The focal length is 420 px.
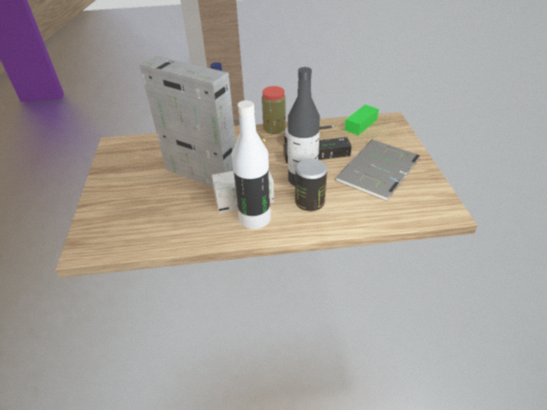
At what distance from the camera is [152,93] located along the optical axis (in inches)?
39.02

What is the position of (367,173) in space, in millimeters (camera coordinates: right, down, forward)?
(247, -82, 1103)

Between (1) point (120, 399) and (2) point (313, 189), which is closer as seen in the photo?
(2) point (313, 189)

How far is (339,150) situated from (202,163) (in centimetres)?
37.7

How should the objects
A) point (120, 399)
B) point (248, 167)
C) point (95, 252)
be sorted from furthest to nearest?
point (120, 399), point (95, 252), point (248, 167)

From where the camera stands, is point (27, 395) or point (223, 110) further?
point (27, 395)

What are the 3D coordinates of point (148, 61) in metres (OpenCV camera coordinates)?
(-0.286, -0.327, 0.962)

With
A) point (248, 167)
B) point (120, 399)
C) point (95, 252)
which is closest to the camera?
point (248, 167)

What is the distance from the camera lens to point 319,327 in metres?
1.78

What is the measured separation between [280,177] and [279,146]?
144 millimetres

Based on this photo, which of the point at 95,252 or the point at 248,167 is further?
the point at 95,252

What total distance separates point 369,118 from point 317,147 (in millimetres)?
322

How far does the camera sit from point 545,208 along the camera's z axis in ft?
7.46

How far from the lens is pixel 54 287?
197.3 cm

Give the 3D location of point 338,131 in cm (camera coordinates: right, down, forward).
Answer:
(19.8, -22.1, 127.4)

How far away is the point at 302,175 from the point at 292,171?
11.5 centimetres

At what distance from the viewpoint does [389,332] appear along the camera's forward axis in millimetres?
1752

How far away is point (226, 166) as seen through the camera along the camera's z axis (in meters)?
1.03

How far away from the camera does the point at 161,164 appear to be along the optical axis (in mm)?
1176

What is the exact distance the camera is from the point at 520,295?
1.87 meters

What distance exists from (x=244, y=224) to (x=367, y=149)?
0.44 m

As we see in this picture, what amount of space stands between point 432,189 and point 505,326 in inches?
41.30

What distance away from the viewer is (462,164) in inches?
101.74
